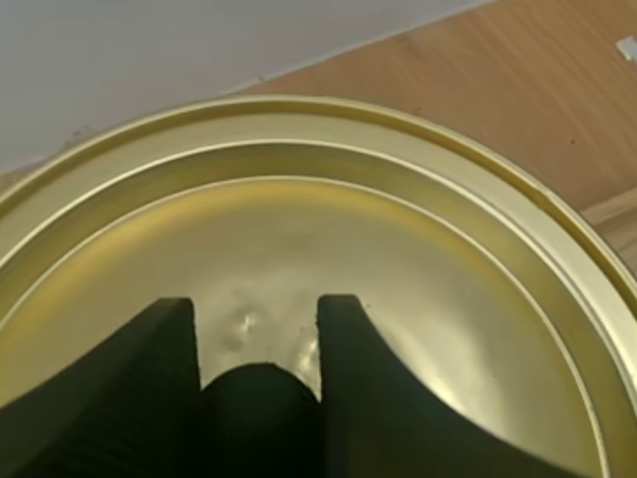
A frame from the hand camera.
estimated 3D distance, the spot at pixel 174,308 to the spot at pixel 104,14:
220 millimetres
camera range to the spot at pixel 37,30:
288 millimetres
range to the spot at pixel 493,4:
390 millimetres
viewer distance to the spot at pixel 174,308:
117 millimetres
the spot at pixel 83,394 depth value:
86 millimetres
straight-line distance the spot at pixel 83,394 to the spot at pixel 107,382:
4 millimetres
